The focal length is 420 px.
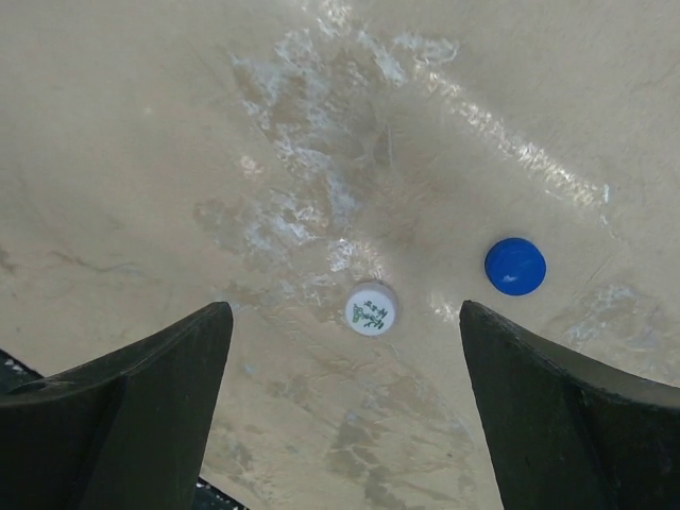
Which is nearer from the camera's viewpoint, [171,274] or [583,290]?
[583,290]

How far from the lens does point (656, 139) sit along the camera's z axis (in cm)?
20.3

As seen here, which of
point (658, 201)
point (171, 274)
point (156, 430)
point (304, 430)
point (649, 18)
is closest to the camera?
point (156, 430)

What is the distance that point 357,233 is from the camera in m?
0.24

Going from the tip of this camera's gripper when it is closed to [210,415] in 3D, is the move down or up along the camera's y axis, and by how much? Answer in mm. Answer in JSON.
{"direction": "down", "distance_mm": 31}

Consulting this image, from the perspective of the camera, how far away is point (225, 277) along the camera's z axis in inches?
10.25

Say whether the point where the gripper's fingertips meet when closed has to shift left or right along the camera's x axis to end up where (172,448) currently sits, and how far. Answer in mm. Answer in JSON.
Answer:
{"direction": "left", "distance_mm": 42}

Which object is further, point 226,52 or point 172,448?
point 226,52

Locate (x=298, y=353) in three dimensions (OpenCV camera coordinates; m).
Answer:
(-0.032, 0.059, 0.269)

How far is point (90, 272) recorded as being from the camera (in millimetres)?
273

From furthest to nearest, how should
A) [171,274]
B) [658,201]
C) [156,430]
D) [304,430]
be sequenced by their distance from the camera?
[304,430] → [171,274] → [658,201] → [156,430]

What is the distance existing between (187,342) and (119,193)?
0.18 meters

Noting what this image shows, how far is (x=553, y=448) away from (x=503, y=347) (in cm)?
3.0

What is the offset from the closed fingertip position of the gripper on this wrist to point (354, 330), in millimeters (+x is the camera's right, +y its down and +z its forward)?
(5, 25, 109)

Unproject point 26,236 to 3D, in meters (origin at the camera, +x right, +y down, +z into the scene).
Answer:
(-0.213, -0.017, 0.272)

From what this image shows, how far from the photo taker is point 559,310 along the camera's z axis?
0.24 metres

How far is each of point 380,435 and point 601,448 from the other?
23.0cm

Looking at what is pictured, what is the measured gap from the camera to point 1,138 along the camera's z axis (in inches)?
9.98

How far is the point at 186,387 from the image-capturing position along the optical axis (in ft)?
0.36

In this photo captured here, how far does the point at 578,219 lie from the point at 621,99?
2.38 inches

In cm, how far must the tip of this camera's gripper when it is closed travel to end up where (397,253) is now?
9.7

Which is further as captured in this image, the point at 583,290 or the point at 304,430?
the point at 304,430

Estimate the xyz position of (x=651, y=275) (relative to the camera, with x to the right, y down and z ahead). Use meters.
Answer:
(0.164, 0.008, 0.223)

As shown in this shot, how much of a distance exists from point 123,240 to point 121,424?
0.703ft

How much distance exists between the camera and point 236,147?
0.769 ft

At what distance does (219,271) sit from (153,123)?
0.09 m

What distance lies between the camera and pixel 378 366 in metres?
0.26
